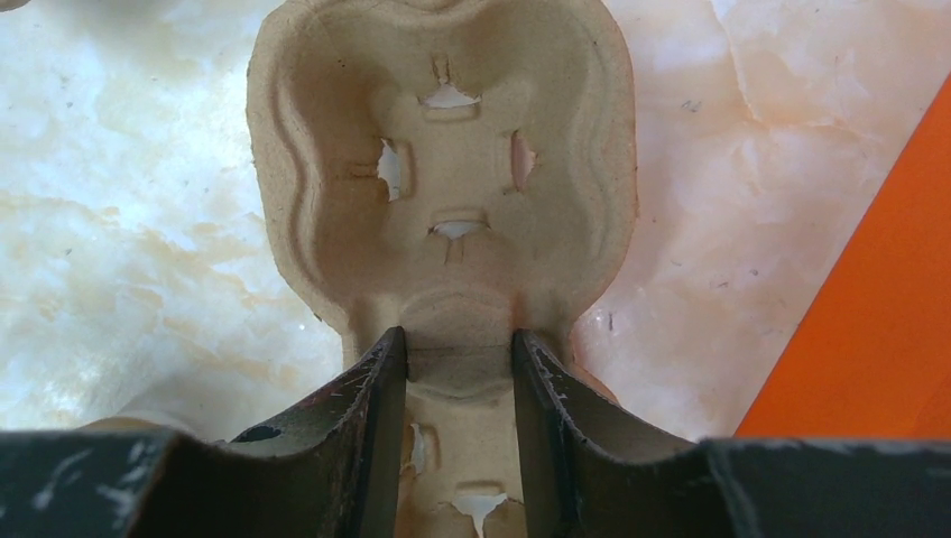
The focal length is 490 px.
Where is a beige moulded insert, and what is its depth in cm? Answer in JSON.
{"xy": [441, 109], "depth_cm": 16.6}
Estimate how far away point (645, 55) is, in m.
0.169
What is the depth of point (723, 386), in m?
0.190
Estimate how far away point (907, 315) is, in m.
0.144
